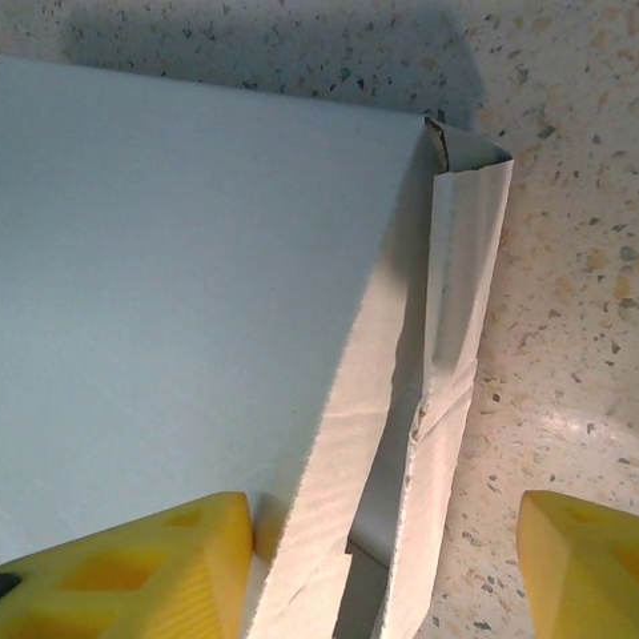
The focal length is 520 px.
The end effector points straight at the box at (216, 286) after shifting 3.4 centimeters left and 3.2 centimeters up.
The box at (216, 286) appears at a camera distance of 10.7 centimeters.
